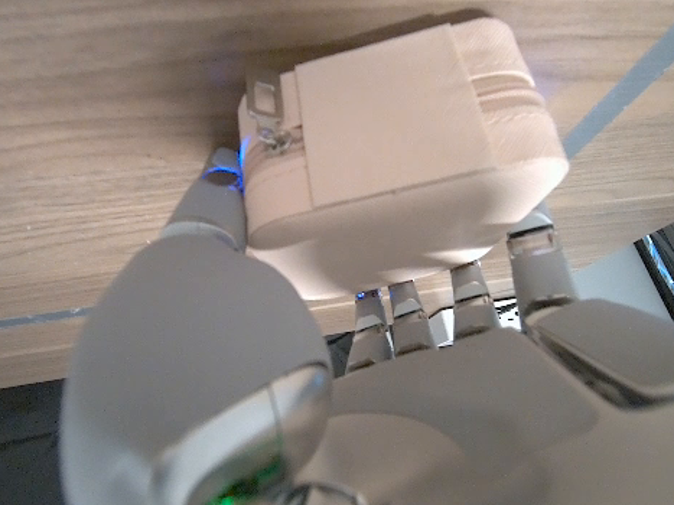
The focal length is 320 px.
Depth estimate for the jewelry box seen at <399, 139>, please.
(A) 2 inches
(B) 7 inches
(C) 5 inches
(D) 3 inches
=> D
closest to cam between the surface at <133, 233> and the surface at <518, 129>?
(A) the surface at <133, 233>
(B) the surface at <518, 129>
=> B
From the camera's viewpoint, is the surface at <38, 331> closer in than the surface at <36, 459>?
(A) Yes
(B) No
=> A
What's the camera's distance to the surface at <360, 95>?
(A) 3 inches
(B) 2 inches
(C) 7 inches
=> A
Estimate how far from the lens the surface at <526, 143> is.
(A) 2 inches
(B) 6 inches
(C) 3 inches
(D) 1 inch
=> C
Please report the distance between the lens and the surface at <318, 35>.
(A) 6 inches
(B) 4 inches
(C) 9 inches
(D) 3 inches
=> B
